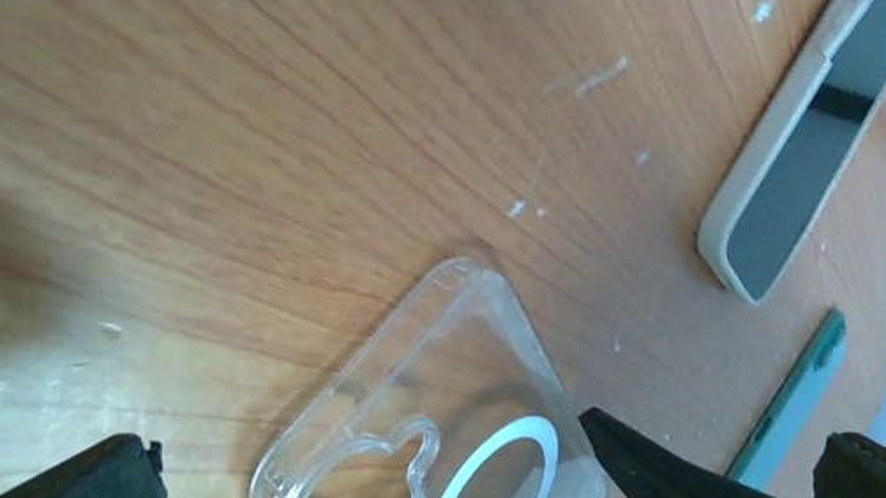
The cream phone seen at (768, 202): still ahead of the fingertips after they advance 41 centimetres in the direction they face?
nope

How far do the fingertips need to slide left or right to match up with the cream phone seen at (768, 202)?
right 10.6 centimetres

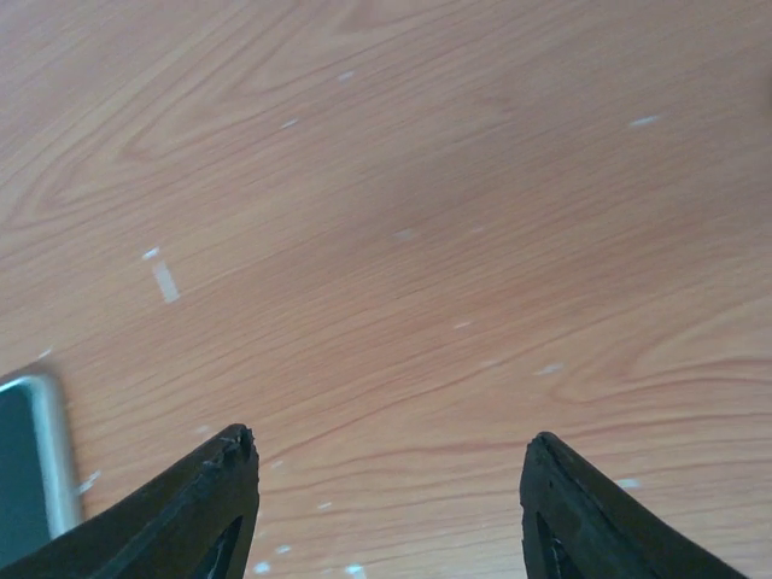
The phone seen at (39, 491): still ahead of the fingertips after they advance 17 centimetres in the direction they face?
nope

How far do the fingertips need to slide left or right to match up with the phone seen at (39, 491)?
left 18.1 centimetres

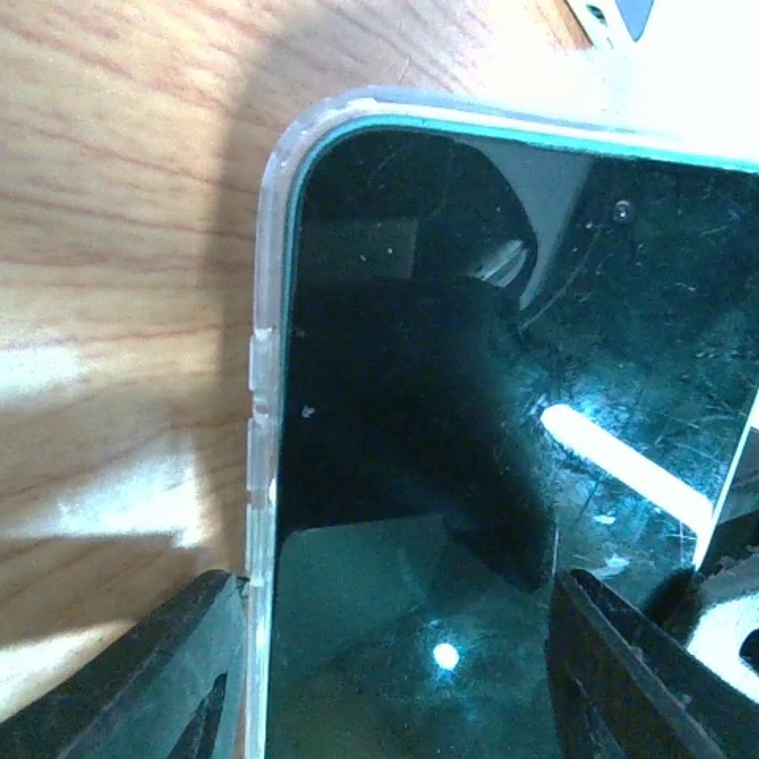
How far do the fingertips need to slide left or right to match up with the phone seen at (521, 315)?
right 1.8 centimetres

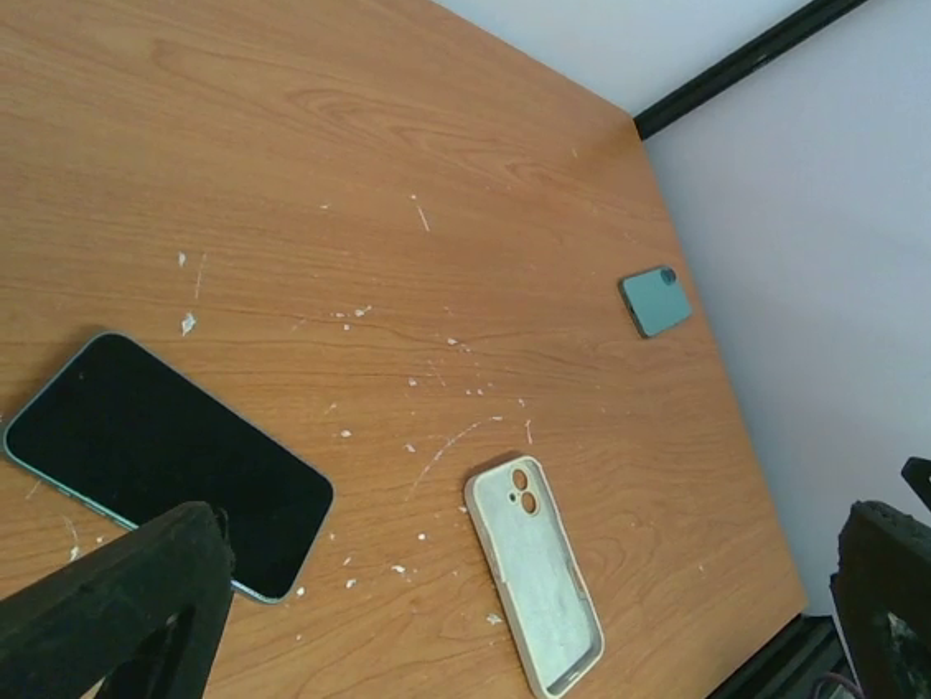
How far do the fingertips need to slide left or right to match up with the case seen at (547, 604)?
right 1.4 centimetres

